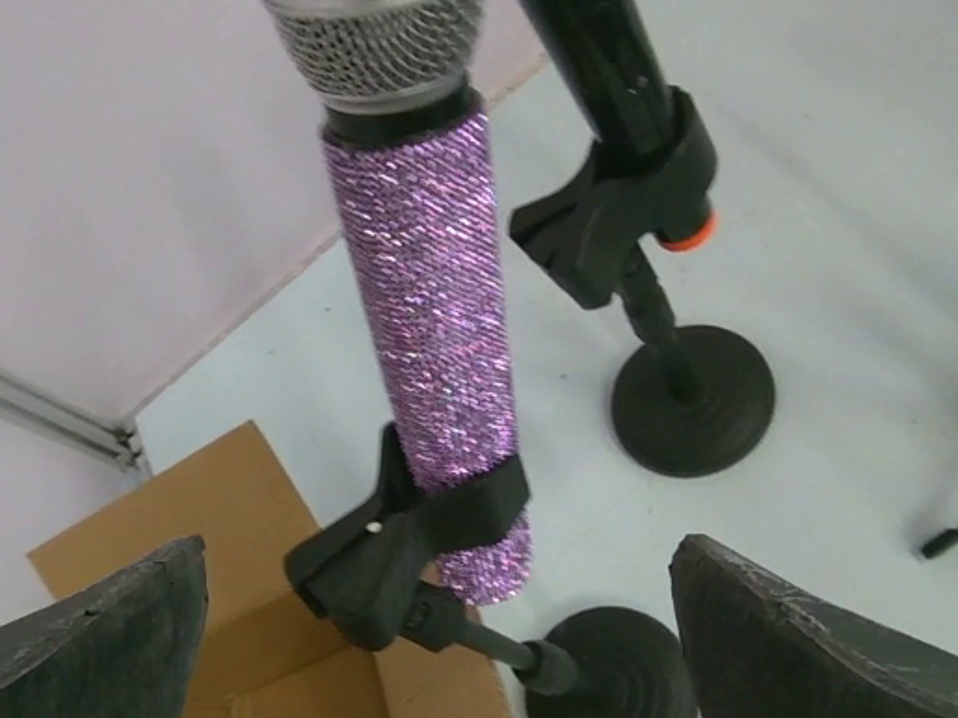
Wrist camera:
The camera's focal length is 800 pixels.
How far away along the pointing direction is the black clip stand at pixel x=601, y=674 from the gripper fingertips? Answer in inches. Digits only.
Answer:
5.2
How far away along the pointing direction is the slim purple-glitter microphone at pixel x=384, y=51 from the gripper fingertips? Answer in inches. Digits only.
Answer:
3.4
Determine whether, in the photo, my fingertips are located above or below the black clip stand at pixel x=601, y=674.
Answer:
above
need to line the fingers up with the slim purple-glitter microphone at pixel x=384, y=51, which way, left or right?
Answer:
left
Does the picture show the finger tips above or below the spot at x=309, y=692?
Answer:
above
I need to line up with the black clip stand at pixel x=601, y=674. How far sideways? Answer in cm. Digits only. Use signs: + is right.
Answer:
+9.8
